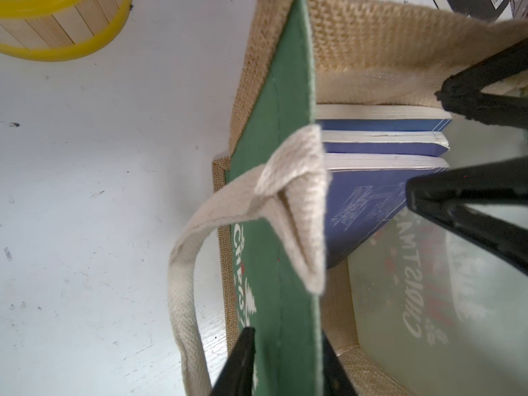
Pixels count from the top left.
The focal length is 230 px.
If you stood in front of the camera, facing it, which way, right or left, would you turn your head to look straight at the yellow steamer basket seen at 30,29? Right
Placing a thin print of this photo face down on a lightbox and looking down through the paper, which side would the yellow steamer basket seen at 30,29 appear on: left or right? Right
